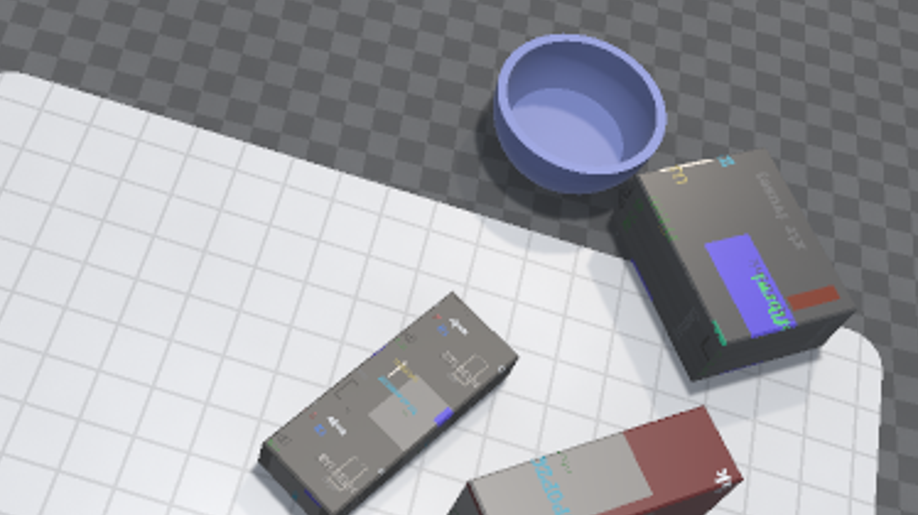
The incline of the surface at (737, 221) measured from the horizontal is 0°.
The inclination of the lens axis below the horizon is 56°.
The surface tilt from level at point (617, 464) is 0°.
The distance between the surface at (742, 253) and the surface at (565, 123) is 8.4 centimetres.
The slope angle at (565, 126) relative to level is 0°.
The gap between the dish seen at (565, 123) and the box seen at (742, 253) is 0.4 centimetres.
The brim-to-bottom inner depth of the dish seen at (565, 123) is 2.0 centimetres.
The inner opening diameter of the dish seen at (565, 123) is 5.4 centimetres.
